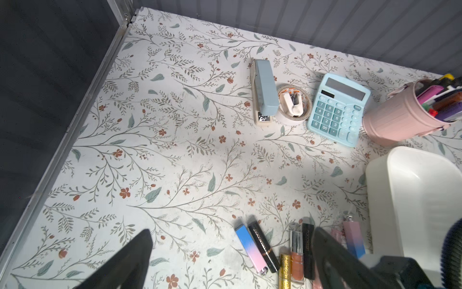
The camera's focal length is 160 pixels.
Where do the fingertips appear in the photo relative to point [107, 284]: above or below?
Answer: above
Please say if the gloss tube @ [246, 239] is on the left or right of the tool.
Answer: right
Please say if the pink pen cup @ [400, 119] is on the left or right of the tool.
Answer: right
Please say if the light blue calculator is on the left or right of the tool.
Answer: right
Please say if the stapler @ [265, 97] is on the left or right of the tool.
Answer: right
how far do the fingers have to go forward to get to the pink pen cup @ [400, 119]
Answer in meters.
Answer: 0.253m
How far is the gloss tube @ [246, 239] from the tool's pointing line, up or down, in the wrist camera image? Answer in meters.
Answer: down: 0.173m
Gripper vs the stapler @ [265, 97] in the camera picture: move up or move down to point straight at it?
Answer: up
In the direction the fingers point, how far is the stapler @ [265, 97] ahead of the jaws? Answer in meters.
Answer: 0.266m
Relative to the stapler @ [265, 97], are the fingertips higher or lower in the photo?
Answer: lower
